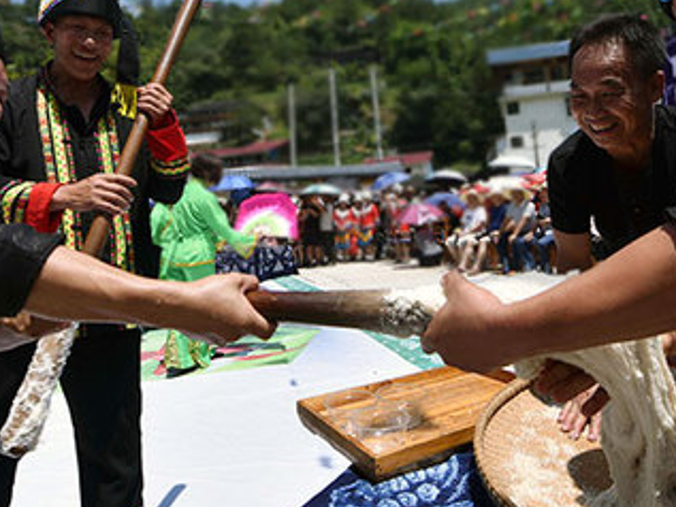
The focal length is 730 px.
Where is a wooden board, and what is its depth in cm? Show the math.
Position in the image: (401, 418)
Opposite edges: (312, 431), (510, 380)
Size in pixels = √((510 - 312)² + (431 - 380)²) = 204 px
True size ≈ 46.3 cm
Depth = focal length · true size / size in pixels = 730 · 46.3 / 204 = 165.7 cm
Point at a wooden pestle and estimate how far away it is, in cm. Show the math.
Position in the image: (338, 309)
Opposite edges: (248, 297), (427, 320)
Size in pixels = √((427 - 248)² + (320 - 297)²) = 180 px
True size ≈ 30.9 cm
Depth = focal length · true size / size in pixels = 730 · 30.9 / 180 = 125.3 cm
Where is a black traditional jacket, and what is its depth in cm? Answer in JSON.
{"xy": [75, 156], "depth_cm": 196.7}
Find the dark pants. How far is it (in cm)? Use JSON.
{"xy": [92, 431], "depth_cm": 184.4}
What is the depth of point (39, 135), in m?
1.93
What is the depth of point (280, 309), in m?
1.25
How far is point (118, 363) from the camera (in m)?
1.87
